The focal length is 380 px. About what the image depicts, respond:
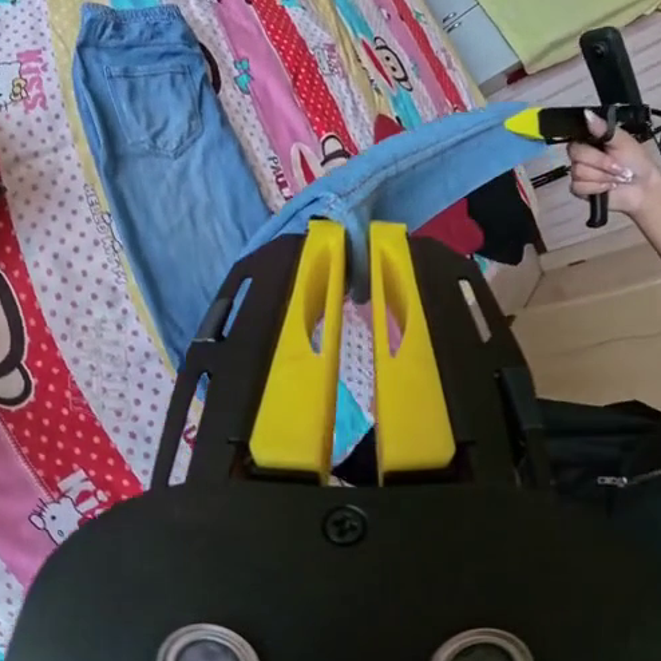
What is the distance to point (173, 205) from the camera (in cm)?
43.9

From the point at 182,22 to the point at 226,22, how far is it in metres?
0.127

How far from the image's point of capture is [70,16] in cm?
33.1

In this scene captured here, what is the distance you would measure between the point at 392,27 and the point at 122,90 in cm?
82.7

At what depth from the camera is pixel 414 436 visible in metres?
0.071

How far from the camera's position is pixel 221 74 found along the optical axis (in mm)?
498

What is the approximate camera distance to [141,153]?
0.410 meters

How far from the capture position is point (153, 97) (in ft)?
1.358

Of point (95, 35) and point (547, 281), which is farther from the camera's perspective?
point (547, 281)

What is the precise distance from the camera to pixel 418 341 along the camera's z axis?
0.085m

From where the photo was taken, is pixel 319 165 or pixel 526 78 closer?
pixel 319 165

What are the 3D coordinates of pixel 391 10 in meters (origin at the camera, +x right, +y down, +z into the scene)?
(0.169, -0.931, 0.828)

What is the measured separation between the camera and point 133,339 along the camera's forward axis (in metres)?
0.407

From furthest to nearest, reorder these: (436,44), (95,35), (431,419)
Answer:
(436,44)
(95,35)
(431,419)

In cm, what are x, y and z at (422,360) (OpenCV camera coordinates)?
(2.0, 0.7, 8.2)

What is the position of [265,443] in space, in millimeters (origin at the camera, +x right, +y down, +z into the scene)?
(-12, 22, 71)

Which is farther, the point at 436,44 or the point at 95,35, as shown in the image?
the point at 436,44

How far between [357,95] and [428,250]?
2.463 feet

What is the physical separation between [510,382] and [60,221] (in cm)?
46.1

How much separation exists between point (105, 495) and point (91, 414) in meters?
0.092

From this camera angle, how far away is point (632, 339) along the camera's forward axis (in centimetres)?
117.5

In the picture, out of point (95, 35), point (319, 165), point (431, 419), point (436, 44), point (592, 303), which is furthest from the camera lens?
point (592, 303)

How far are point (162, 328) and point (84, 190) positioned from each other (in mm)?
187
